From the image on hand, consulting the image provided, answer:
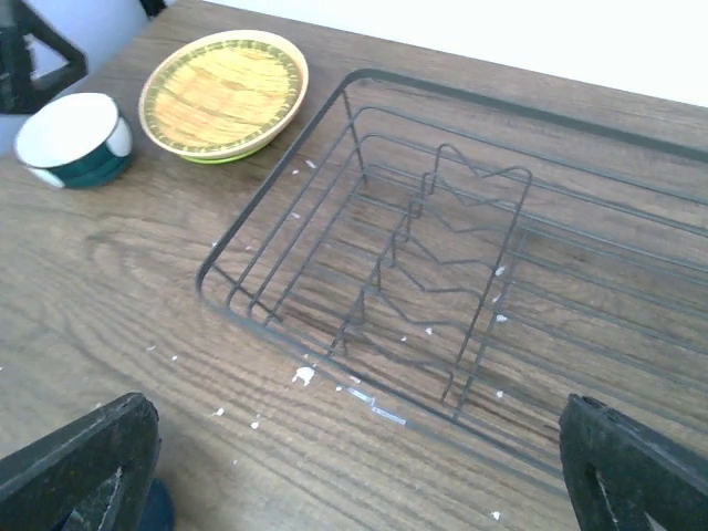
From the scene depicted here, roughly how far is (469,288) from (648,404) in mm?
162

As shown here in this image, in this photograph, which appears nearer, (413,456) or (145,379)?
(413,456)

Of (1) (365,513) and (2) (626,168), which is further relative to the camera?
(2) (626,168)

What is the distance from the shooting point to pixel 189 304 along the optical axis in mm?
412

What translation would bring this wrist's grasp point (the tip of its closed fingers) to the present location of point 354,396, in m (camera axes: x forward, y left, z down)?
(0.259, -0.001, 0.073)

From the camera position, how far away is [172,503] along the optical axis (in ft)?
1.069

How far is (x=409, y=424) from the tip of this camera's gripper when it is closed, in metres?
0.260

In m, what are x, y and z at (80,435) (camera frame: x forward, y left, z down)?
(0.071, 0.045, 0.028)

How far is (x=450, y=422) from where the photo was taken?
33.3 cm

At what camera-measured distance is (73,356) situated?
1.303 feet

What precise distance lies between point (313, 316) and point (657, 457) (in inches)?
13.31

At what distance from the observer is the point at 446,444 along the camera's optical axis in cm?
32.7

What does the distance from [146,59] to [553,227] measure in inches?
23.24

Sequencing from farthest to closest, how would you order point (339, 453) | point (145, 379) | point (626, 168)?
1. point (626, 168)
2. point (145, 379)
3. point (339, 453)

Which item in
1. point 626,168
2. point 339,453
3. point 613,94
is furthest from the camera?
point 613,94

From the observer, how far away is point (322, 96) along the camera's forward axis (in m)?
0.537

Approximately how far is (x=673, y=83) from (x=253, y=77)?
46.9 centimetres

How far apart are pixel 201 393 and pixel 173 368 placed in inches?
1.47

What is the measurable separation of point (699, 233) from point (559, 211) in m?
0.123

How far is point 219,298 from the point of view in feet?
1.352

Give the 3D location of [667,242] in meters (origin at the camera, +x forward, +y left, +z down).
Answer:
(0.393, -0.291, -0.021)

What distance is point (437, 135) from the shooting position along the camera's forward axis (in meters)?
0.487

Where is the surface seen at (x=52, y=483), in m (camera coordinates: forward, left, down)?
(0.064, 0.045, 0.033)

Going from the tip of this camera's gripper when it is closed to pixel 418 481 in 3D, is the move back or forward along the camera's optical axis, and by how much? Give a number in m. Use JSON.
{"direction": "forward", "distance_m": 0.224}

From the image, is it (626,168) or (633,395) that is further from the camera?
(626,168)

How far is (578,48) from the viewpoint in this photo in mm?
478

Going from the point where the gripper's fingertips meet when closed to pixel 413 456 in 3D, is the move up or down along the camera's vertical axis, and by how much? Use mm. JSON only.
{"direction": "down", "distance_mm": 111}
